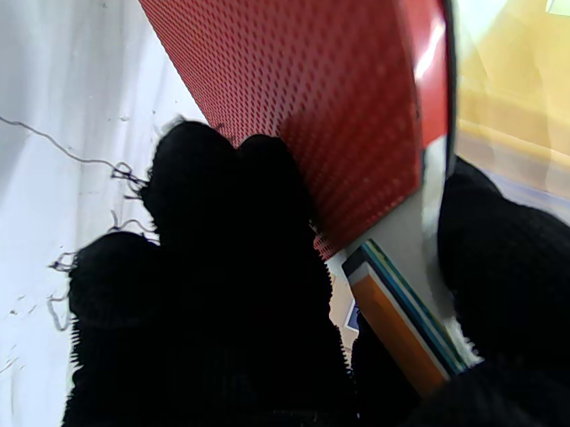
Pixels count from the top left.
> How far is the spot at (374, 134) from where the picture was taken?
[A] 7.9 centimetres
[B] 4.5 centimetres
A
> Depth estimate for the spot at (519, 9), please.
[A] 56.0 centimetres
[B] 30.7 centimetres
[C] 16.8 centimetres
A
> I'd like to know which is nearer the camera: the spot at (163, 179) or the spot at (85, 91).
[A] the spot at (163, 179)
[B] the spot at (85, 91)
A
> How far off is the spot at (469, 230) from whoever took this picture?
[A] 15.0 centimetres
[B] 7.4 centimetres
B
